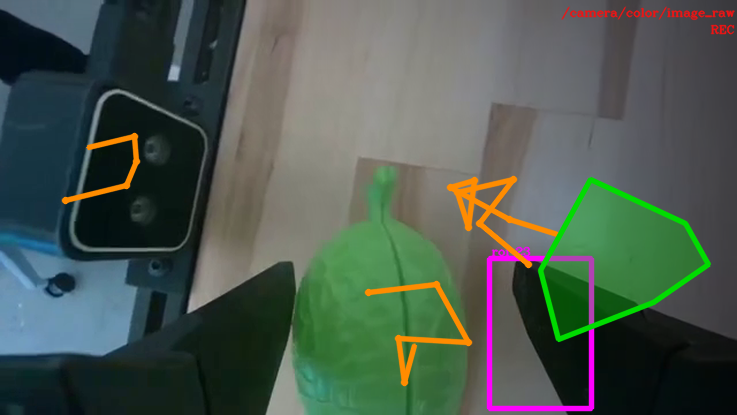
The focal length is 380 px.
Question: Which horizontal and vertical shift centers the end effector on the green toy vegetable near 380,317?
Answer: Left 0.8 cm, down 0.1 cm.

